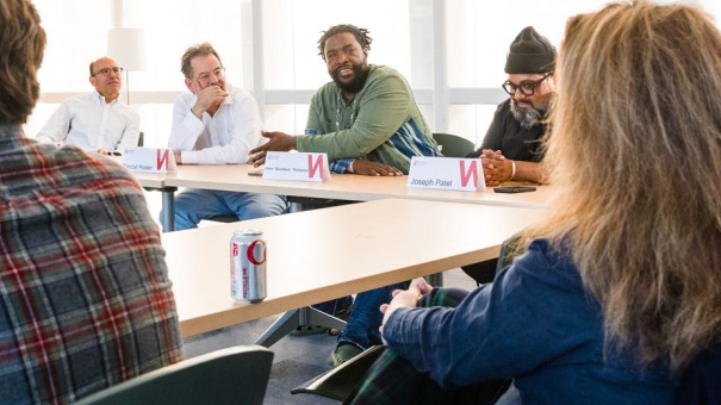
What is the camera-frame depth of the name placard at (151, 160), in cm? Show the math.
Opposite edges: (120, 158), (175, 162)
True size across the view: about 24.8 cm
Size in pixels = sqrt((175 - 120)^2 + (162 - 158)^2) = 55 px
Focal length: about 1040 px
Depth = focal length * true size / size in pixels = 1040 * 24.8 / 55 = 468.9 cm
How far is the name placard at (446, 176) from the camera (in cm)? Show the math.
Opposite edges: (408, 173), (484, 176)
True size across the view: about 26.5 cm
Size in pixels = sqrt((484 - 408)^2 + (176 - 173)^2) = 76 px
Depth = focal length * true size / size in pixels = 1040 * 26.5 / 76 = 362.6 cm
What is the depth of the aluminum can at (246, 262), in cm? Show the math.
Opposite edges: (248, 230), (248, 303)
True size across the view: about 13.4 cm
Size in pixels = 303 - 230 = 73 px
Depth = focal length * true size / size in pixels = 1040 * 13.4 / 73 = 190.9 cm
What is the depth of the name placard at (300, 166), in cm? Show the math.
Opposite edges: (262, 166), (328, 168)
True size across the view: about 25.9 cm
Size in pixels = sqrt((328 - 262)^2 + (168 - 166)^2) = 66 px
Depth = focal length * true size / size in pixels = 1040 * 25.9 / 66 = 408.1 cm
